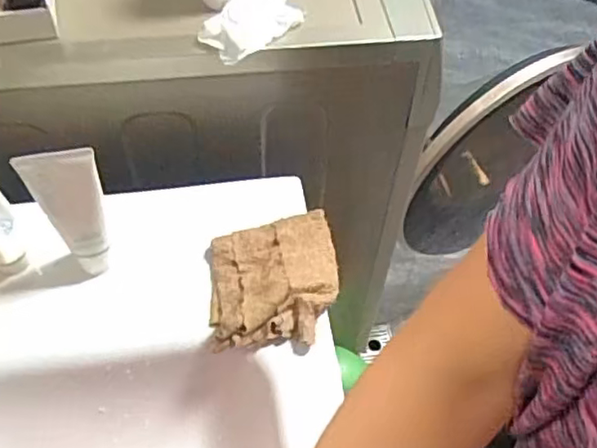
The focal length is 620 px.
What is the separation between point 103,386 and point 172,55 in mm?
325

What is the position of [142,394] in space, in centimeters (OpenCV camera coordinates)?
(-15.2, 16.7, 61.0)

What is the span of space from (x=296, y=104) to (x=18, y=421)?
42.9 centimetres

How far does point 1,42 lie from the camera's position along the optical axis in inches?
23.12

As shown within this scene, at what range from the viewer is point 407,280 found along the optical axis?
1.539m

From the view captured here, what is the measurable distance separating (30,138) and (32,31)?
12.7 centimetres

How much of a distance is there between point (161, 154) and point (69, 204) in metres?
0.236

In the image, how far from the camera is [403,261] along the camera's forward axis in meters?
1.551

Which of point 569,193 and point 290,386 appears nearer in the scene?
point 569,193

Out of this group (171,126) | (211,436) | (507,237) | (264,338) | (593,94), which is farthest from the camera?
(171,126)

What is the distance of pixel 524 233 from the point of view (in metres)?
0.272

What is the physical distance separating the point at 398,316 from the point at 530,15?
3.754 ft

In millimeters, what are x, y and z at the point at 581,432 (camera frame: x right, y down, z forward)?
(132, 97, 282)

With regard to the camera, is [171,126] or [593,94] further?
[171,126]

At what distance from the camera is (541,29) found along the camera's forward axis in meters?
1.991

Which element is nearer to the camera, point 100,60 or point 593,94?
point 593,94

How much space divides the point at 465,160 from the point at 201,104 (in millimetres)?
643

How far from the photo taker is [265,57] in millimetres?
621

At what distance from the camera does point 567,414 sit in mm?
289

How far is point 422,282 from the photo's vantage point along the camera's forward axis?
5.091 feet

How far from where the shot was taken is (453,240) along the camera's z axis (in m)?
1.273

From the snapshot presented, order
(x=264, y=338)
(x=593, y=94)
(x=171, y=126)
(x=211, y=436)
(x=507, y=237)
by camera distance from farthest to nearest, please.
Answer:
(x=171, y=126) > (x=211, y=436) > (x=264, y=338) > (x=507, y=237) > (x=593, y=94)

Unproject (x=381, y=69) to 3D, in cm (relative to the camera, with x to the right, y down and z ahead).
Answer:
(9.1, -16.7, 66.6)
